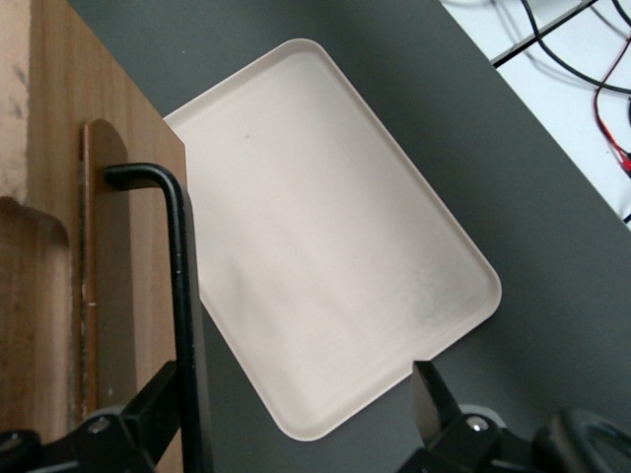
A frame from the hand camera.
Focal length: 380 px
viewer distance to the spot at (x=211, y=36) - 45.3 centimetres.
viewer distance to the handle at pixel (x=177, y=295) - 13.8 centimetres.
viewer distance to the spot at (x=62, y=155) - 13.5 centimetres.
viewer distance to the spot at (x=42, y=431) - 12.0 centimetres.
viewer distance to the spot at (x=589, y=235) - 40.1 centimetres.
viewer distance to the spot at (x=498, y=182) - 41.3 centimetres.
